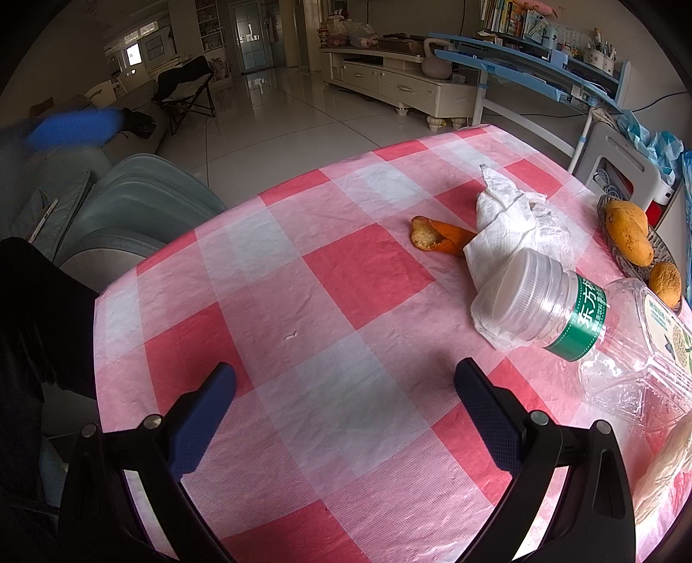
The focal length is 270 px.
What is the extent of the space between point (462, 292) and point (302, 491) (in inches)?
4.86

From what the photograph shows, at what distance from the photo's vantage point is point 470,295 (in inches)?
5.19

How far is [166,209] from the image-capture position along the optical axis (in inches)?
16.47

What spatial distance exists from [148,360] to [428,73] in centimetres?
161.7

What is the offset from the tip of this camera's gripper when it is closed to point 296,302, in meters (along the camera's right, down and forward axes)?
(-0.026, -0.031, 0.002)

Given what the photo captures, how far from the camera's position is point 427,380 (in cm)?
10.9

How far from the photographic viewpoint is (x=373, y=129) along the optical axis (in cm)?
127.4

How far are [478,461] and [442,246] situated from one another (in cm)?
11.3

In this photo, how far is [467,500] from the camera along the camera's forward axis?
0.078 m

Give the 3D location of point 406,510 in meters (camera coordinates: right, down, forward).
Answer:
(0.025, 0.089, 0.079)

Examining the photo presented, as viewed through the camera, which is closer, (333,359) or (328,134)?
(333,359)

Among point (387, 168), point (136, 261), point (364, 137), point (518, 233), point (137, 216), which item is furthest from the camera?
point (364, 137)

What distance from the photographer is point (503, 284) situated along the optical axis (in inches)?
3.88

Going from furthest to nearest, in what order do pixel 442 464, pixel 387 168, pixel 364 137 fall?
1. pixel 364 137
2. pixel 387 168
3. pixel 442 464

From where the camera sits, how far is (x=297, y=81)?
7.440ft

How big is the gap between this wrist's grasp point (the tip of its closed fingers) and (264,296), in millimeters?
55

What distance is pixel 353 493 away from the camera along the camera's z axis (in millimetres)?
84

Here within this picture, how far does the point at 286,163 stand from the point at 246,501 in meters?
1.247

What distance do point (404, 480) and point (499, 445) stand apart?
44mm

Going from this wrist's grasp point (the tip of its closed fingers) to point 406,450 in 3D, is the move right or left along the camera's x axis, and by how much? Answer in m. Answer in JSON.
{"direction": "right", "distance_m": 0.024}

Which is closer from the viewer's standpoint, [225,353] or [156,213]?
[225,353]

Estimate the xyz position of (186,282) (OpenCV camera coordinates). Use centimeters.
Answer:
(-9.6, -0.5, 13.9)

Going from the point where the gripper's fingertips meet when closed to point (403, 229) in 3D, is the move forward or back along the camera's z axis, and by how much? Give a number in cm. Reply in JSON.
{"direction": "forward", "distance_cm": 2.9}

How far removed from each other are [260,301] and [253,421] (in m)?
0.061

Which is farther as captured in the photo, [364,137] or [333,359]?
[364,137]

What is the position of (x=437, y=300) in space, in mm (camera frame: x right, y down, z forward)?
(47, 5, 130)

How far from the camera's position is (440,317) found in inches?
4.94
